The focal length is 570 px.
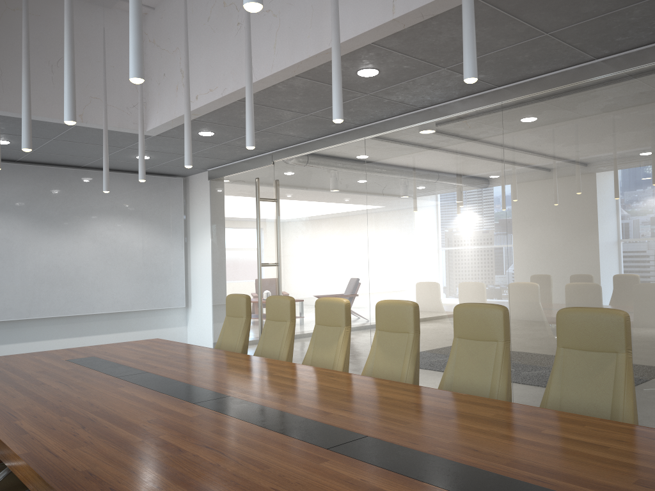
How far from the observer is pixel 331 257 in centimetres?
789

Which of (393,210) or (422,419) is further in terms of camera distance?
(393,210)

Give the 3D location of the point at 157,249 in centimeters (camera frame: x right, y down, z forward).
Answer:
(-314, 8, 1050)

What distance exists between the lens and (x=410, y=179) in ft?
22.3

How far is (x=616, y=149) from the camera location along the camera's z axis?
16.6 ft

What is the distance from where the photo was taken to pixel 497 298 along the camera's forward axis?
19.5 feet

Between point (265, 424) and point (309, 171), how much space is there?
5.66 metres

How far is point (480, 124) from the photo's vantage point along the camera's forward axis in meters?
6.09

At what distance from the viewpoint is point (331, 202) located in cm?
789

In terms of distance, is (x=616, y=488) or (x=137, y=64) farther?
(x=137, y=64)

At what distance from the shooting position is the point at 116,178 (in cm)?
1005

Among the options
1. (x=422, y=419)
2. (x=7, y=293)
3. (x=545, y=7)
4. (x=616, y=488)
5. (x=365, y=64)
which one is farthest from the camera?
(x=7, y=293)

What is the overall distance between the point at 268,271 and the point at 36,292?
3.75m

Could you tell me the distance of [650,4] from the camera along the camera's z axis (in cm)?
404

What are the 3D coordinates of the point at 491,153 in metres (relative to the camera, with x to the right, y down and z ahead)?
(1.73, -0.98, 5.99)

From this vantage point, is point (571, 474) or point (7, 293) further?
point (7, 293)

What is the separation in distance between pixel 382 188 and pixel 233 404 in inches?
170

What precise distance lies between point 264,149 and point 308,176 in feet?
3.08

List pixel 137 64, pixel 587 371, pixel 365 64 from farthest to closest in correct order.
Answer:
pixel 365 64, pixel 587 371, pixel 137 64

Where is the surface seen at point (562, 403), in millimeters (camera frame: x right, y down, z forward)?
(1446, 970, 3490)

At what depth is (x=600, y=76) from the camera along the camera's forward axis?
513 cm

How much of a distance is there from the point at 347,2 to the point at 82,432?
141 inches

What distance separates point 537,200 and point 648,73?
4.72 feet
